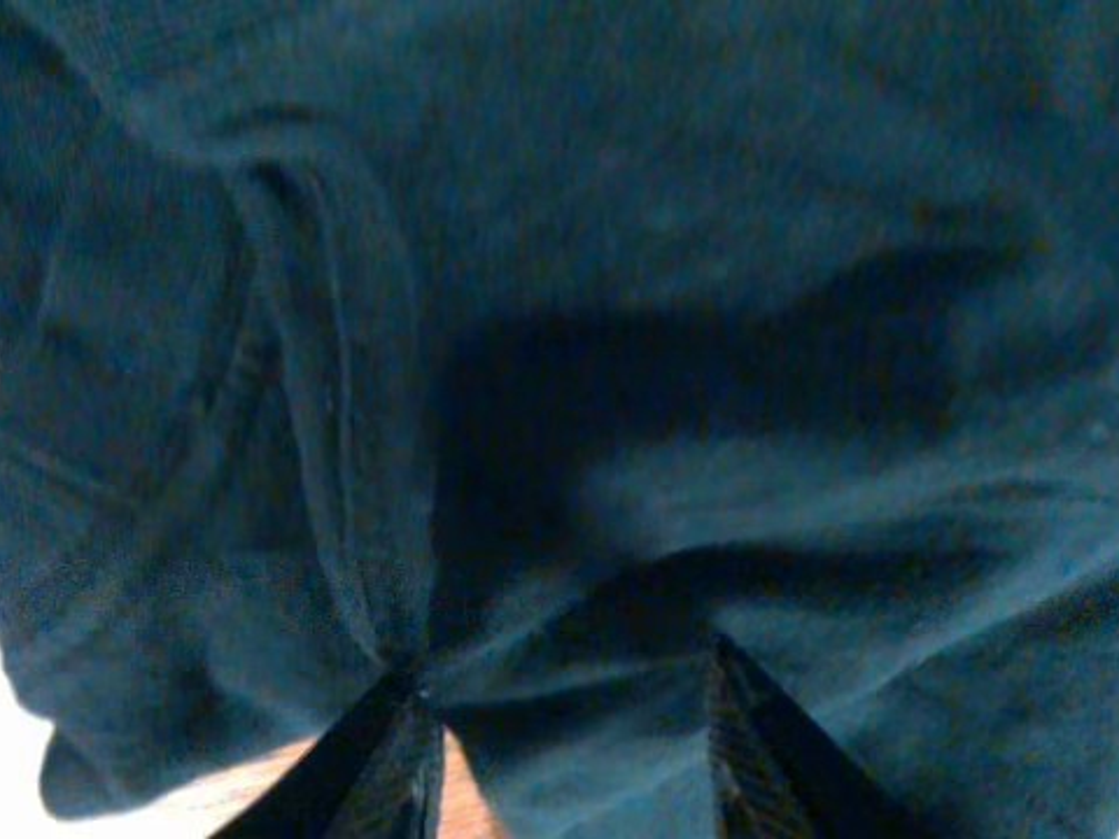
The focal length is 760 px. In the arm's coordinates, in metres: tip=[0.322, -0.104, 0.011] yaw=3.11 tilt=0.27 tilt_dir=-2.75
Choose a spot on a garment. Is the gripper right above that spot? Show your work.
Garment: pixel (607, 329)
Going straight down, the gripper lands at: (555, 641)
Offset right in the image ~ 0.009 m
Offset up in the image ~ 0.042 m
Image right, in the arm's axes = (cos(yaw), sin(yaw)) = (cos(3.11), sin(3.11)) = (-1.000, 0.032)
Image up, in the arm's axes = (-sin(yaw), cos(yaw)) = (-0.032, -1.000)
Move = offset right * image right + offset up * image up = 0.009 * (-1.000, 0.032) + 0.042 * (-0.032, -1.000) = (-0.010, -0.042) m
Target = tip + move = (0.322, -0.104) + (-0.010, -0.042) = (0.312, -0.146) m
Distance to move = sqrt((-0.010)**2 + (-0.042)**2) = 0.043 m
Lined up (within 0.02 m)? 0.043 >= 0.02, so no
